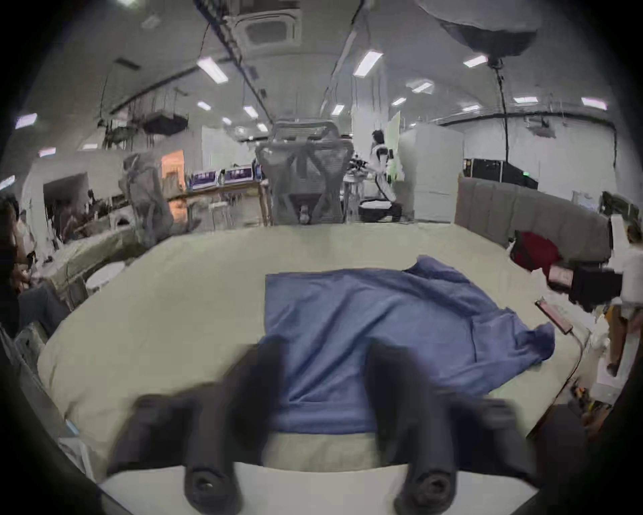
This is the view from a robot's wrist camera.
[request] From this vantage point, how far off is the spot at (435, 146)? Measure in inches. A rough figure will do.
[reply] 98 in
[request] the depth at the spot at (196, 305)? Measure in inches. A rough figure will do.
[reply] 16 in
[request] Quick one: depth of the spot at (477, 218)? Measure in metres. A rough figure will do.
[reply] 0.92 m
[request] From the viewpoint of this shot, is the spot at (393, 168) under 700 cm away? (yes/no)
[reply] yes
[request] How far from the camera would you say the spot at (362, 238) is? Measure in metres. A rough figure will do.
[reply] 0.86 m
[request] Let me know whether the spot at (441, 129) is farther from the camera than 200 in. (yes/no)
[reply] no
